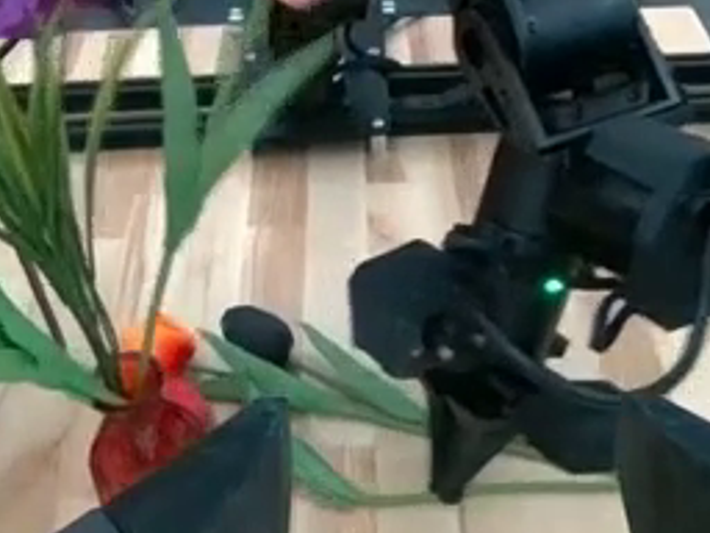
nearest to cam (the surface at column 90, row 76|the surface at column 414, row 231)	The surface at column 414, row 231.
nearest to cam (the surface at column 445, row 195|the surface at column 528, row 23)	The surface at column 528, row 23.
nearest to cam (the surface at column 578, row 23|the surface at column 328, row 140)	The surface at column 578, row 23.
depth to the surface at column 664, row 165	14.1 in.
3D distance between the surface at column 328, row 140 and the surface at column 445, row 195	4.4 in.
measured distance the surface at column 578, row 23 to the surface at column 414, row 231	11.7 in.
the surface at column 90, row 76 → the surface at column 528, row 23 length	21.2 in.
